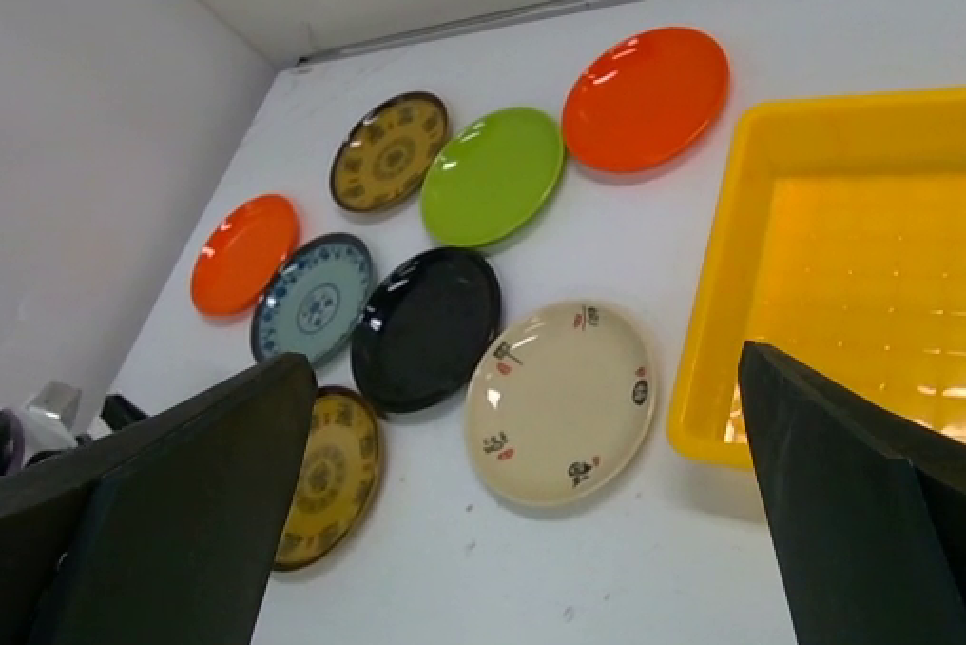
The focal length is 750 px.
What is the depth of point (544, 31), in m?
0.766
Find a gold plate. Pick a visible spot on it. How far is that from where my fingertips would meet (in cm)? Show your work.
Where the fingertips would meet: at (524, 365), depth ~ 14.9 cm
Gold plate: at (343, 461), depth ~ 60.9 cm
Ahead = object depth - fingertip depth = 60.9 - 14.9 = 46.0 cm
Right of the fingertips ~ -16.3 cm
Down from the fingertips ~ 13.8 cm
Total distance = sqrt(ahead**2 + right**2 + down**2) = sqrt(46.0**2 + (-16.3)**2 + 13.8**2) = 50.7 cm
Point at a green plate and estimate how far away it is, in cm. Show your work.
Location: (495, 175)
Edge pixels: (434, 236), (552, 118)
Apparent span = sqrt((552 - 434)**2 + (236 - 118)**2) = 167 px
Actual span ~ 15.0 cm
Distance from the camera = focal length * actual span / apparent span = 750 * 15.0 / 167 = 67.4 cm
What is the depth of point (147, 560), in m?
0.089
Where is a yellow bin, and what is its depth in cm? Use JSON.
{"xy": [947, 248], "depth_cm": 45.8}
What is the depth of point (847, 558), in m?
0.096
